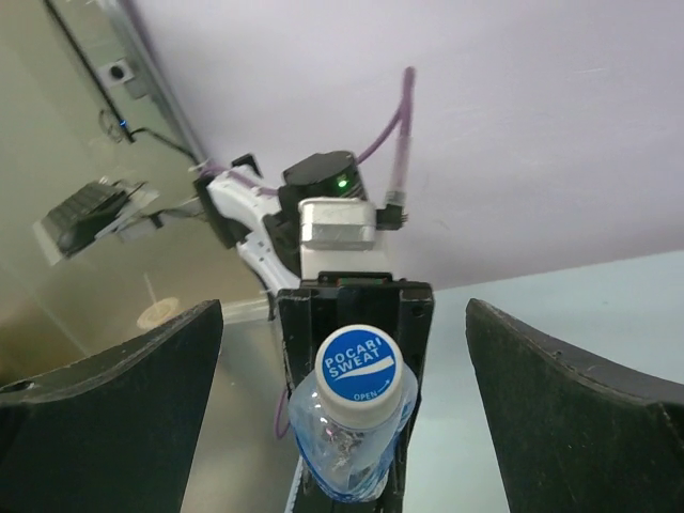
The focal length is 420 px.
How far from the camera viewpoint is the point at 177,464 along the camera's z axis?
110 mm

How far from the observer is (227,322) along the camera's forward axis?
1.030 metres

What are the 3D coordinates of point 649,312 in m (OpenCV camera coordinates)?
(0.470, 0.083, 0.641)

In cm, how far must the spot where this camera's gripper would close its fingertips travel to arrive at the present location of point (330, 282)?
13.8

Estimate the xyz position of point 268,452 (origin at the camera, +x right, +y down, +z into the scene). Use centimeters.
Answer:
(-12.5, 30.9, 66.5)

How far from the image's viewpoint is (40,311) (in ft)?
5.002

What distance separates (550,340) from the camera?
10.2 cm

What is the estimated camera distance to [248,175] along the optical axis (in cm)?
55.3

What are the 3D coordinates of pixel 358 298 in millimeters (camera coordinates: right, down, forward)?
(8, 26, 279)

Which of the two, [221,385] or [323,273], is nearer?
[323,273]

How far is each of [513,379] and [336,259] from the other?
0.186 m

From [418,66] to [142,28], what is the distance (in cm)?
48.5

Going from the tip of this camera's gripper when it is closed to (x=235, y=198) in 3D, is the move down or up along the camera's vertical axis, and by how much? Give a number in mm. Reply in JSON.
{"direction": "up", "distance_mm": 92}

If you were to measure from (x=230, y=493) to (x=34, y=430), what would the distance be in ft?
2.187

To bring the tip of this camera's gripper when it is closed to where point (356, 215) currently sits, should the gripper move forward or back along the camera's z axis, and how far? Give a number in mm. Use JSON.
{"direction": "forward", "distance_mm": 96}

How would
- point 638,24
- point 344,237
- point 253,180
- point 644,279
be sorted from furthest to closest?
point 644,279 → point 638,24 → point 253,180 → point 344,237

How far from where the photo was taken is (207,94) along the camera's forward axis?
771 mm

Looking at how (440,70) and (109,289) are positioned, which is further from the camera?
(109,289)

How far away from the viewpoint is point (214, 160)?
2.777ft

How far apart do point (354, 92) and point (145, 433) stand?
71.5 centimetres

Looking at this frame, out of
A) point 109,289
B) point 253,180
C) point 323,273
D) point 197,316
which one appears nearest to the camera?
point 197,316

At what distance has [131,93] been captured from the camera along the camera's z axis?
2.484 ft

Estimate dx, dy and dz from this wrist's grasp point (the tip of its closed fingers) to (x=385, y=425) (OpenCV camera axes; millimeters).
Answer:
(16, 46, 9)

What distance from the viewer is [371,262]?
0.283m

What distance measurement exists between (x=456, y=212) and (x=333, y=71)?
0.348 metres

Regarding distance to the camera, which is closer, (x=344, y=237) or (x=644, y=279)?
(x=344, y=237)

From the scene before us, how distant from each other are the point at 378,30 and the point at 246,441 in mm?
709
